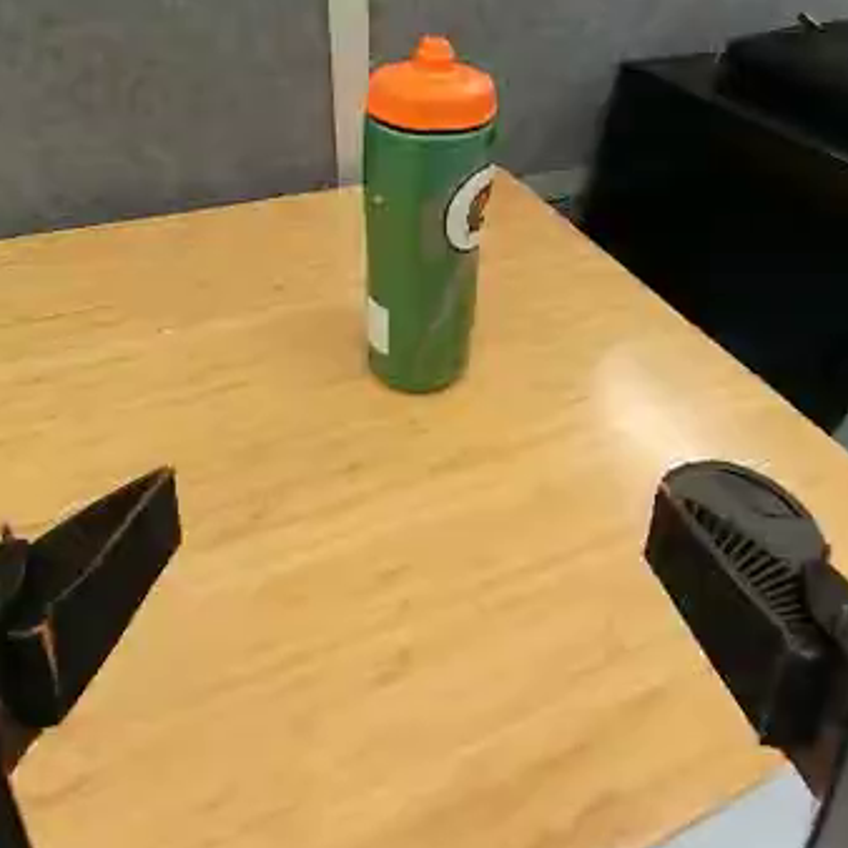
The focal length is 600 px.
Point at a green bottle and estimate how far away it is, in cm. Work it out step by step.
Pixel: (427, 247)
Opposite edges: (430, 36), (430, 392)
Size in pixels = 392 − 36 = 356 px
Physical size ≈ 21.8 cm
Distance from the camera = focal length × physical size ÷ size in pixels = 600 × 21.8 ÷ 356 = 36.7 cm
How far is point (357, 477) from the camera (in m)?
0.36
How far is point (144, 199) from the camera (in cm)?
63.3
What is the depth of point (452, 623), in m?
0.30
